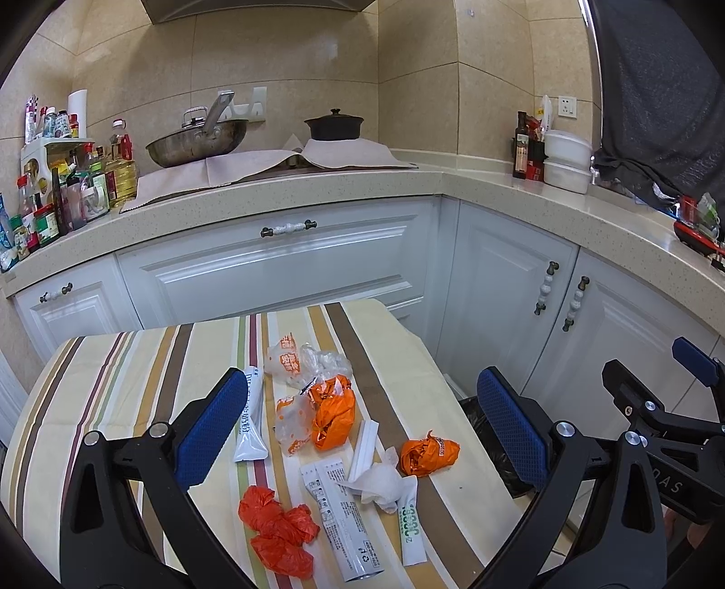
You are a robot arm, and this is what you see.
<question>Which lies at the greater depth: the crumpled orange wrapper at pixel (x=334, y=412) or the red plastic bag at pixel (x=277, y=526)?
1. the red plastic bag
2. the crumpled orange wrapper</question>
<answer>2.</answer>
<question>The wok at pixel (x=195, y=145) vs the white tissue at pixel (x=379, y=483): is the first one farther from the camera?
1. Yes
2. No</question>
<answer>1.</answer>
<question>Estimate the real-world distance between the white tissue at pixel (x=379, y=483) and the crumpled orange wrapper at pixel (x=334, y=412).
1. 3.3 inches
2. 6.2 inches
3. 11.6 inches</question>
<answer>1.</answer>
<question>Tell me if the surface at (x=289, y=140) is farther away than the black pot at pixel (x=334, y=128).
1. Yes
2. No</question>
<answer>1.</answer>
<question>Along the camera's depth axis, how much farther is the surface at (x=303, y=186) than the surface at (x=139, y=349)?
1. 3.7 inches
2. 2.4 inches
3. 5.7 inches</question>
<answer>3.</answer>
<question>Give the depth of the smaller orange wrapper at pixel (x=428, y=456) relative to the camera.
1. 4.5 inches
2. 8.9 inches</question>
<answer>2.</answer>
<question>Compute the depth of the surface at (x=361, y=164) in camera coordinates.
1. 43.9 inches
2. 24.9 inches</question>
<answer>2.</answer>
